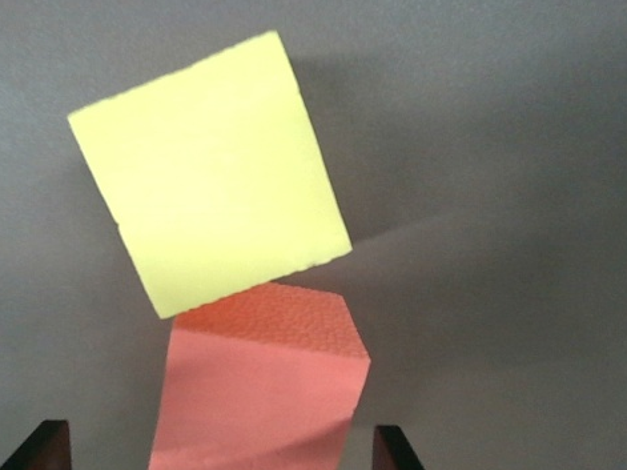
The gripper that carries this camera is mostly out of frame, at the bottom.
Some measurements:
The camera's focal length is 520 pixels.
Getting the TCP in line with the small matte orange-red foam cube takes 1.2cm right and 1.7cm up.
In camera coordinates, the small matte orange-red foam cube has a depth of 15.4cm.
